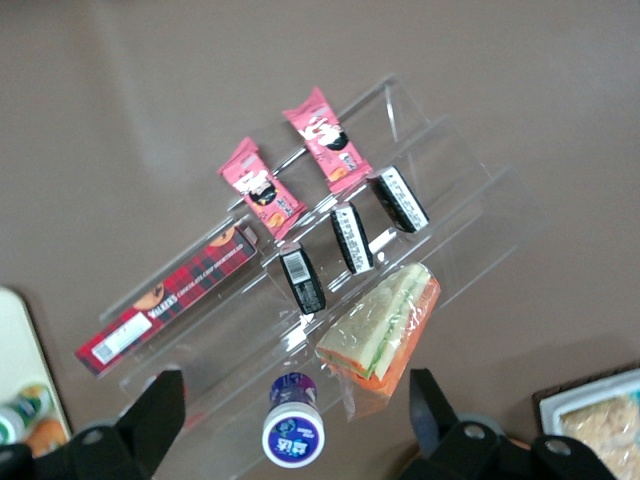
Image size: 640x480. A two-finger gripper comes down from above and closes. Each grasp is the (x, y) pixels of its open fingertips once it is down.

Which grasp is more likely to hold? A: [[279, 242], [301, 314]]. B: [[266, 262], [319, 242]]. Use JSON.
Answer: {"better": "B", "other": "blocked"}

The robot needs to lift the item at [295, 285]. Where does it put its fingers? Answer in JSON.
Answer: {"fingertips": [[281, 282], [323, 267]]}

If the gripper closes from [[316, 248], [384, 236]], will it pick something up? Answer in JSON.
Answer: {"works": true}

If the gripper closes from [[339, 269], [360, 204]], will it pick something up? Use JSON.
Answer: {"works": false, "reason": "blocked"}

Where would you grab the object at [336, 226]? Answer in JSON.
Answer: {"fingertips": [[327, 243], [371, 229]]}

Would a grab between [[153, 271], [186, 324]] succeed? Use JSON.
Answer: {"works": true}

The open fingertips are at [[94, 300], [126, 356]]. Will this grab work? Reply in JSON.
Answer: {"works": false, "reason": "off_balance"}

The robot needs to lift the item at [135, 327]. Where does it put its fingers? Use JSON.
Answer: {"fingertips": [[156, 276], [190, 315]]}

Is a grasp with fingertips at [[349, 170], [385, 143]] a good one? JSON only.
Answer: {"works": false, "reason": "misses"}

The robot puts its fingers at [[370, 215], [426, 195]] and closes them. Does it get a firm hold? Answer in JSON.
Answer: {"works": true}

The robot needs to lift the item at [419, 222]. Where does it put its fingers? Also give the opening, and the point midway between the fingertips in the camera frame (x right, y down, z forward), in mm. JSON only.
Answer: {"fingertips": [[376, 212], [413, 187]], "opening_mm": 50, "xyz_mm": [80, -47, 438]}

